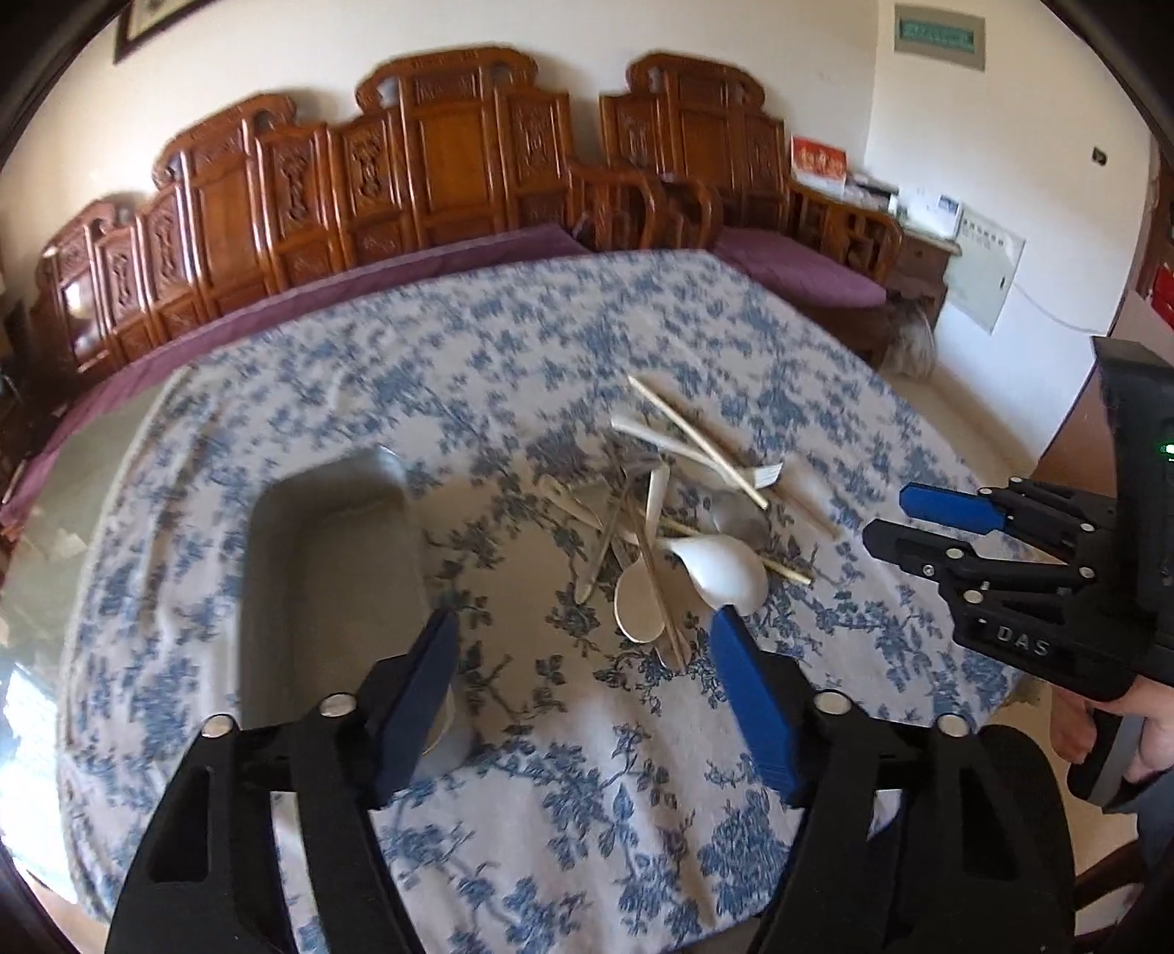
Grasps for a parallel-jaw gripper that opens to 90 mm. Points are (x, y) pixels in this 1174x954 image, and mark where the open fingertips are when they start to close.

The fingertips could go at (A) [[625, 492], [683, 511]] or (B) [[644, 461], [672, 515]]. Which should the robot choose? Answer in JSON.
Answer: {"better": "A", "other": "slips"}

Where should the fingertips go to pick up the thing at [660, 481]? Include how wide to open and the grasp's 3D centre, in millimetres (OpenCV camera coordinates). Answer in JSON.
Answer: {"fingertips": [[634, 492], [678, 502]], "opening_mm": 33, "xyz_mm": [52, -1, 331]}

